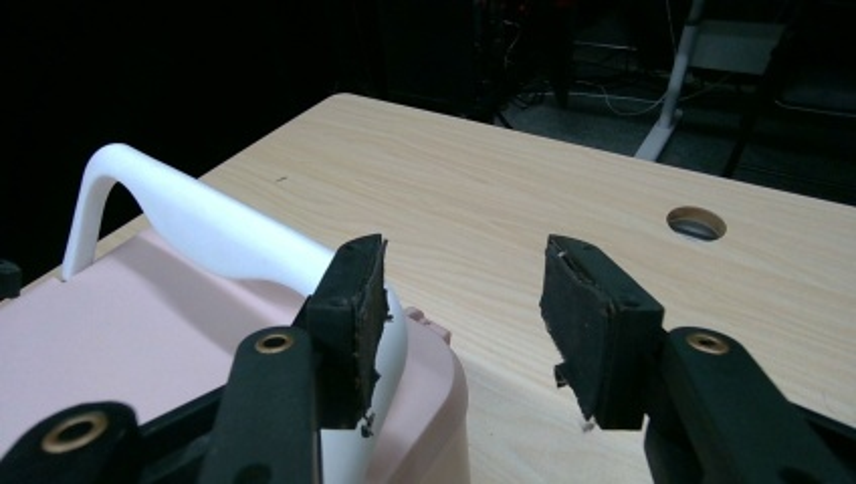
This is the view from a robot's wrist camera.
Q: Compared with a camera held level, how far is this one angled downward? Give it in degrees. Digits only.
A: 43
